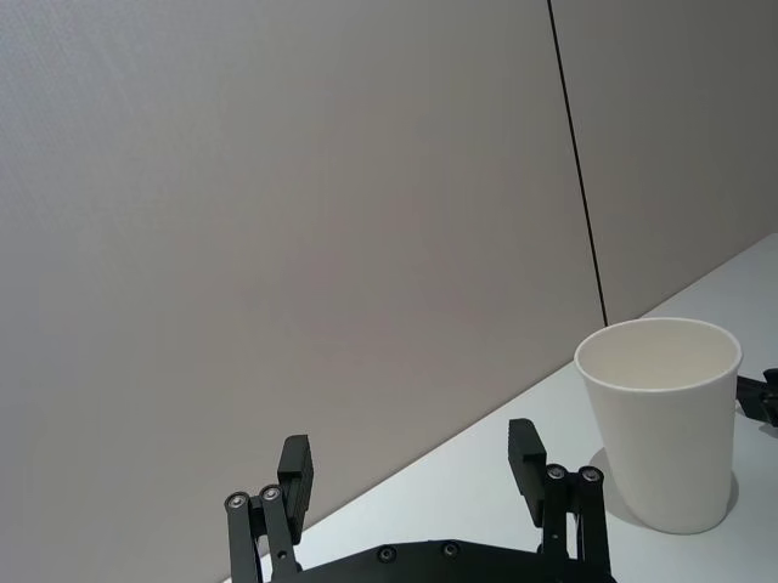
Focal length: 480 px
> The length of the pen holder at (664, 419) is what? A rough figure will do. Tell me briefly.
A ruler laid along the pen holder at (664, 419) would read about 12 centimetres.
